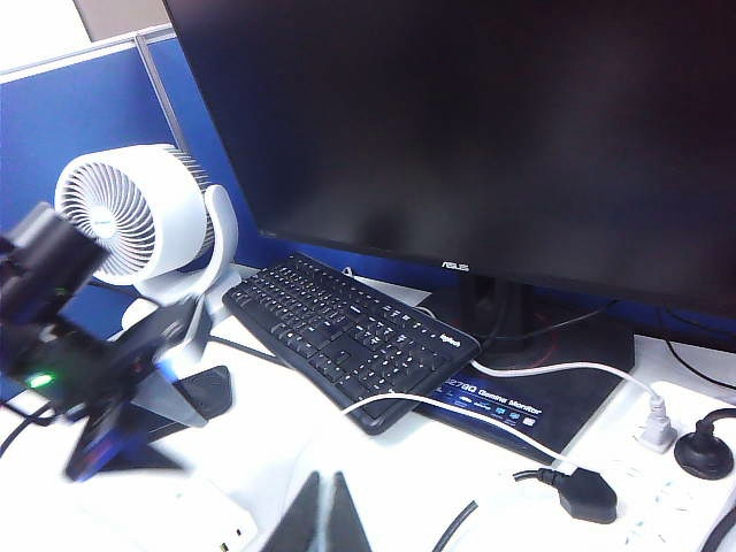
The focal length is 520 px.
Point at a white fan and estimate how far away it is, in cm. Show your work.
Position in the image: (144, 200)
Edge pixels: (128, 284), (179, 149)
Size in the image = √((179 - 128)² + (284 - 149)²) = 144 px
True size ≈ 22.0 cm
Distance = focal length · true size / size in the image = 520 · 22.0 / 144 = 79.4 cm
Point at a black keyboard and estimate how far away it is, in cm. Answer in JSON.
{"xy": [361, 344], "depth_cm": 60.1}
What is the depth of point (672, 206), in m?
0.345
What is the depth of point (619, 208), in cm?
36.9
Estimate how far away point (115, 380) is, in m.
0.384
